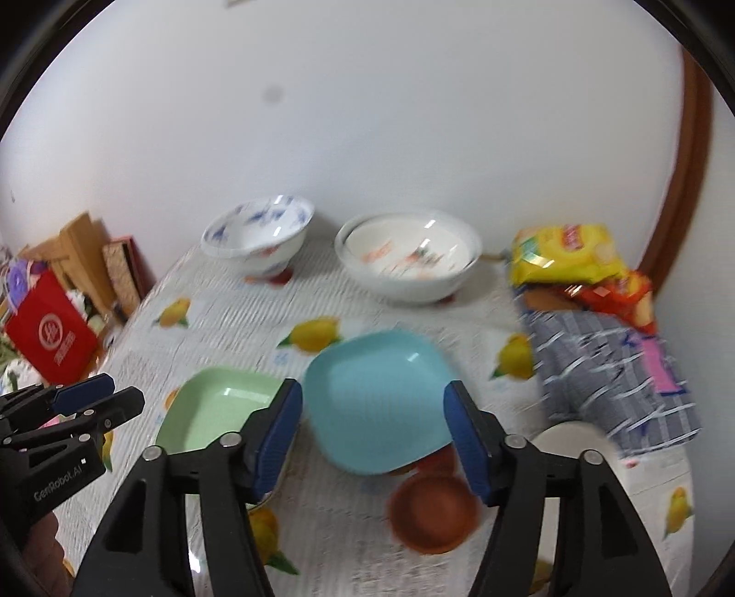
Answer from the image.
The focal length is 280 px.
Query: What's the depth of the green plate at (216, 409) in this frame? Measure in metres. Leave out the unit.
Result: 0.256
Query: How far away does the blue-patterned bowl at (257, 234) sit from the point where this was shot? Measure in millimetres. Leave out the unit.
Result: 465
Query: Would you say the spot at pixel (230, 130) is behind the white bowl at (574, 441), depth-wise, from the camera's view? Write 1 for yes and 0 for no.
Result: 1
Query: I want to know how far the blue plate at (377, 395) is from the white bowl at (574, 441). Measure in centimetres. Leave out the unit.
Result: 19.8
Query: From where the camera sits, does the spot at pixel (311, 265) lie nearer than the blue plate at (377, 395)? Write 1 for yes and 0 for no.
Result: 0
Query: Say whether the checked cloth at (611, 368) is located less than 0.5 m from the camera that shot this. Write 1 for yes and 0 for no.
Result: 1
